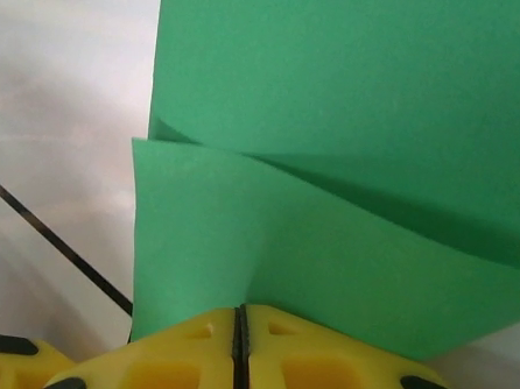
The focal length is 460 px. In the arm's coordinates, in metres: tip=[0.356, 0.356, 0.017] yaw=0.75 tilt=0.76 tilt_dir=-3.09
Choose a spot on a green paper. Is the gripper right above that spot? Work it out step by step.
Green paper: pixel (233, 231)
Where the gripper would land: (247, 327)
Error right in the picture ≈ -0.001 m
Error up in the picture ≈ 0.020 m
Picture right, in the arm's axes = (cos(yaw), sin(yaw)) = (cos(0.75), sin(0.75)) = (0.732, 0.682)
Picture up, in the arm's axes = (-sin(yaw), cos(yaw)) = (-0.682, 0.732)
Move = error right × picture right + error up × picture up = -0.001 × (0.732, 0.682) + 0.020 × (-0.682, 0.732) = (-0.014, 0.014) m
Target = tip + move = (0.356, 0.356) + (-0.014, 0.014) = (0.342, 0.370) m
Distance to move = √((-0.014)² + 0.014²) = 0.01980 m
Lined up (within 0.02 m)? 0.01980 < 0.02, so yes
